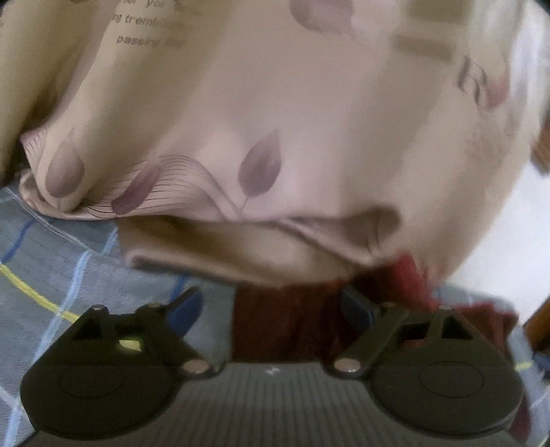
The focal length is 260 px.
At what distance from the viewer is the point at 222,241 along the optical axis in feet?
0.985

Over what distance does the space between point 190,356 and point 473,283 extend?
62.0 cm

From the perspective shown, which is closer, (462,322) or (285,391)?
(285,391)

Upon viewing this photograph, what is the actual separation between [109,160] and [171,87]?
0.345 ft

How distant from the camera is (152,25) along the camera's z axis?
0.146 meters

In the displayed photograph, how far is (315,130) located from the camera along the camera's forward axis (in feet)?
1.037

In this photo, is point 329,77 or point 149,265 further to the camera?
point 329,77

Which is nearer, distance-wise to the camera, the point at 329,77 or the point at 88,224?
the point at 88,224

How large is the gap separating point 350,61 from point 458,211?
0.970 ft

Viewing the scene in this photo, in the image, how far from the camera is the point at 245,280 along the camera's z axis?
26.1 centimetres

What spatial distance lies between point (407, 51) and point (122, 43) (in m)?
0.312

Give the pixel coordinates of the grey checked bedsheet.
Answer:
(52, 261)

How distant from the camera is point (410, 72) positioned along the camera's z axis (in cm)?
23.6

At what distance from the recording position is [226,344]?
197 mm

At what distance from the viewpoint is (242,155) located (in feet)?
1.090

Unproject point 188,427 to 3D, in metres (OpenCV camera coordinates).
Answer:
(-0.017, 0.040, 0.038)

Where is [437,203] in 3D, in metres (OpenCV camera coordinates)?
(0.265, -0.041, 0.357)

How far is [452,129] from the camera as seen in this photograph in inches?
9.12

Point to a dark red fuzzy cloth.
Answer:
[292, 323]
